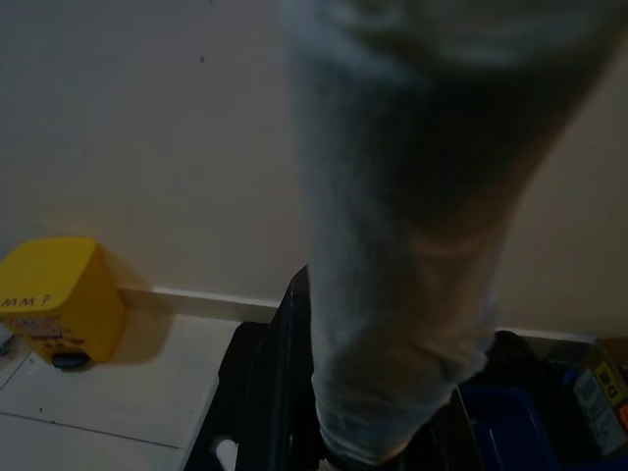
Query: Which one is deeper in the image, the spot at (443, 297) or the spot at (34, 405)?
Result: the spot at (34, 405)
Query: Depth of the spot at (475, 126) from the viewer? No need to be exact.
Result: 0.04 m
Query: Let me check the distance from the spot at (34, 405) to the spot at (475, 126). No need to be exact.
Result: 1.20 m
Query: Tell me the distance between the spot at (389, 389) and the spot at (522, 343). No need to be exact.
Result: 0.96 m
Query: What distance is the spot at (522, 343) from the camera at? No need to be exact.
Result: 0.89 m
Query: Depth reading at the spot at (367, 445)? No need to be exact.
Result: 0.06 m
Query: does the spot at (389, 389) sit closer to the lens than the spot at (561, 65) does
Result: no
